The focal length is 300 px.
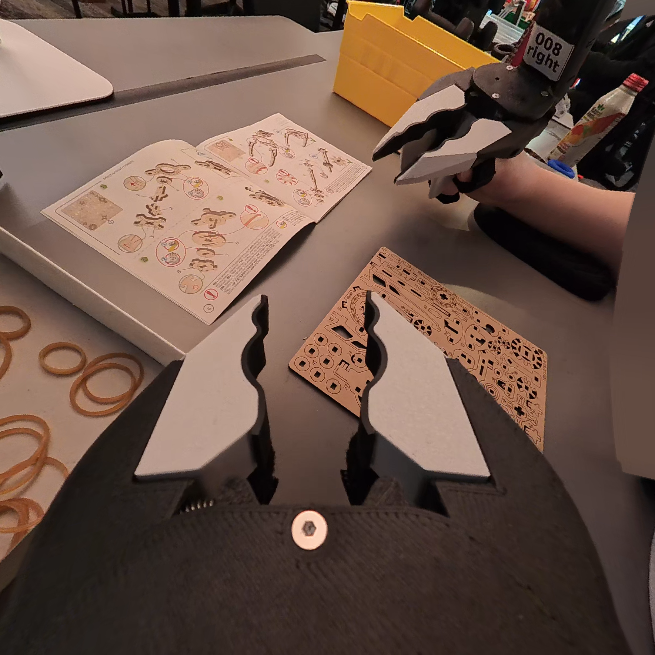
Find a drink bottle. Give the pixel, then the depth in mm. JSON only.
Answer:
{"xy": [597, 117], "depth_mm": 669}

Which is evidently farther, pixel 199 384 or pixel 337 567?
pixel 199 384

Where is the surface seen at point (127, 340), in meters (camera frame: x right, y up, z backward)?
(-0.113, -0.007, -0.164)

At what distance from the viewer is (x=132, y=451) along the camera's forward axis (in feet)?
0.217

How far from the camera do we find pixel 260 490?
0.494ft

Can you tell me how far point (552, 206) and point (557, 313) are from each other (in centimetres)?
12.5

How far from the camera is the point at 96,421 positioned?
0.466 ft

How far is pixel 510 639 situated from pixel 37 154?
0.350m

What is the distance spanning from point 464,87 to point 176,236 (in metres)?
0.273

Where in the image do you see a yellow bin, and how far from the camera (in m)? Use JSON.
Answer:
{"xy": [394, 63], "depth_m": 0.411}

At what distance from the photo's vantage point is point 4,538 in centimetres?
11.2

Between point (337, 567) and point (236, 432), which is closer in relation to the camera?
point (337, 567)

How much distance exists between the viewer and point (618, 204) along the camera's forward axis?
34.4cm

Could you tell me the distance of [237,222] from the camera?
22.8cm

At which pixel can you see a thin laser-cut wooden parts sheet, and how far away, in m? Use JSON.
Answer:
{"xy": [463, 344], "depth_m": 0.252}

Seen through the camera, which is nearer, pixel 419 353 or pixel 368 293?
pixel 419 353

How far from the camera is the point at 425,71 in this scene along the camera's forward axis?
0.399 meters

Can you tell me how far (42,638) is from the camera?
39 mm

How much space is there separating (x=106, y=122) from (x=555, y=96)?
40.0cm

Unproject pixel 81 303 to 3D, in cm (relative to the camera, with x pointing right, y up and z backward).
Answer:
(-13.5, 1.3, -15.8)
